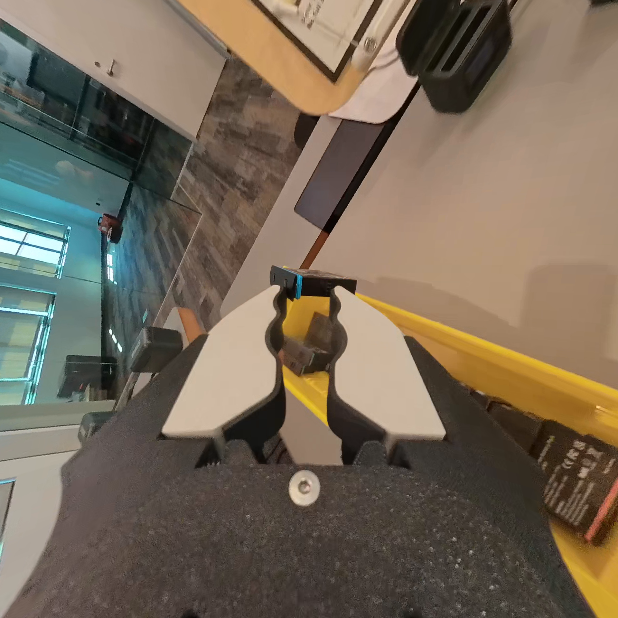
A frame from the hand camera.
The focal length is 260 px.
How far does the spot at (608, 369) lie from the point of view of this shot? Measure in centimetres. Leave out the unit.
17.9
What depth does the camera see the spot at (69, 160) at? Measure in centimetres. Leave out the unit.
435.8
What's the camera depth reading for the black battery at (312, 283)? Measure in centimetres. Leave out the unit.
14.0
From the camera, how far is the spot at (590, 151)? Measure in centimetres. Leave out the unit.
20.6
